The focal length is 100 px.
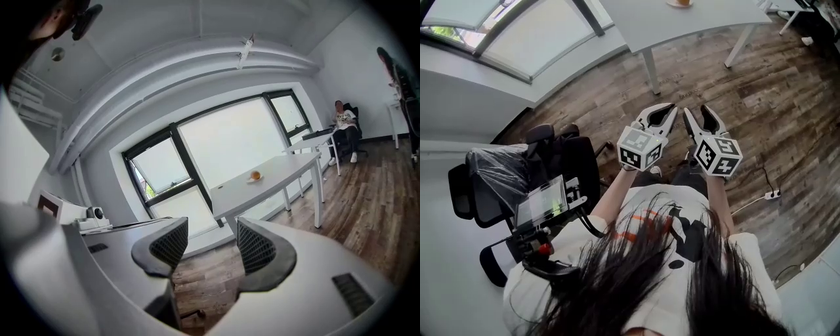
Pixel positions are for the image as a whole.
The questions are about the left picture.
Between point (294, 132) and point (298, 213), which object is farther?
point (294, 132)

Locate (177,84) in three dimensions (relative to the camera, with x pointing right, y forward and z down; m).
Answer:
(-0.300, 0.706, -0.736)

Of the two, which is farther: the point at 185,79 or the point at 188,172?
the point at 188,172

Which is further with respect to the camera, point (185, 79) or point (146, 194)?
point (146, 194)

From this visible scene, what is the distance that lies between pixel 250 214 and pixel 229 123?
1.366 m

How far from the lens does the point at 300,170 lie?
0.487m

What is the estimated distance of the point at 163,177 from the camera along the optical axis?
4.129 ft

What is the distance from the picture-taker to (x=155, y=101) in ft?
2.639

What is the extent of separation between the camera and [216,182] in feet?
4.444

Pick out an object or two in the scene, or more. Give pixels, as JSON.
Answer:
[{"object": "table", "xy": [282, 172]}, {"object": "seated person", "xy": [344, 121]}]

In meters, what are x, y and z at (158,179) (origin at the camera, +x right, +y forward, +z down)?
(-0.716, 1.250, 0.161)

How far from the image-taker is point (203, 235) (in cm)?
135.2

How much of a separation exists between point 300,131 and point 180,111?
207.4 centimetres

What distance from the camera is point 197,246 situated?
1.179 m

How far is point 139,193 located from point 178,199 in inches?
21.05

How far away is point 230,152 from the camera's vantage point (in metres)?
1.354

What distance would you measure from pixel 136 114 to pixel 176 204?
1222 mm

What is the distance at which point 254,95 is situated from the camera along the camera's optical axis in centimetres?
129.9
